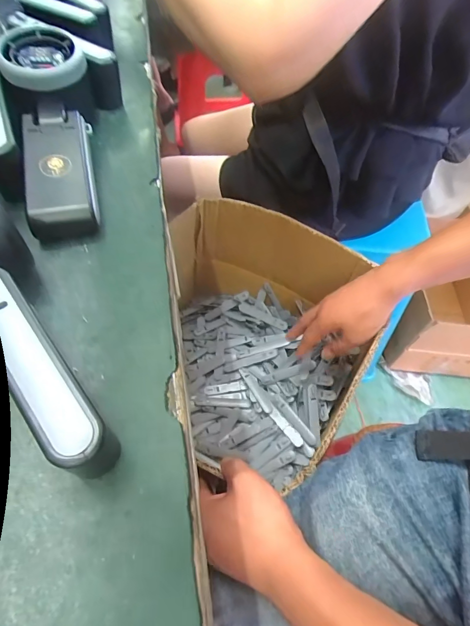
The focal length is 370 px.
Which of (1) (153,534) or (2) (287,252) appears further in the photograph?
(2) (287,252)

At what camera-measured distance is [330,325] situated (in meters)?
0.46

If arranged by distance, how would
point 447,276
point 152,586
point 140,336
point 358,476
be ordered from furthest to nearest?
point 447,276 > point 358,476 > point 140,336 > point 152,586

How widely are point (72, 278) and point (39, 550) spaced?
0.459 feet

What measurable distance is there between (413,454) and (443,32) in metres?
0.43

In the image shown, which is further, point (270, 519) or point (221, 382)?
point (221, 382)

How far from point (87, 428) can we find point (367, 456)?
0.887 feet

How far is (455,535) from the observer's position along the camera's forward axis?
0.28 m

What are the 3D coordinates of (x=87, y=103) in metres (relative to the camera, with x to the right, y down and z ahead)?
(-0.121, -0.173, 0.306)

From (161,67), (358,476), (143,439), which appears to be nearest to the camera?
(143,439)

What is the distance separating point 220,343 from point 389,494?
0.41m

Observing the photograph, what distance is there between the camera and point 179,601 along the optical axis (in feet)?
0.48

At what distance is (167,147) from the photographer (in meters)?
1.24

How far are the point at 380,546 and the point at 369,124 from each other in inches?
19.21

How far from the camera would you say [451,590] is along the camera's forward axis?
0.869 ft

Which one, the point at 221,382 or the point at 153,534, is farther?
the point at 221,382

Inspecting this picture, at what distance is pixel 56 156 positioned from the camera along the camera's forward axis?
0.24m

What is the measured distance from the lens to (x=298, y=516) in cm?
31.9

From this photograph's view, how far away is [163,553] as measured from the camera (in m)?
0.15

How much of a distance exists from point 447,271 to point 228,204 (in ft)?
0.99

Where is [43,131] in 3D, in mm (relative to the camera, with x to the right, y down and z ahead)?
(-128, -122, 249)

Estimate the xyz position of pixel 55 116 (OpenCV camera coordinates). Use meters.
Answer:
(-0.125, -0.138, 0.260)

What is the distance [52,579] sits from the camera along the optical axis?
14.8cm
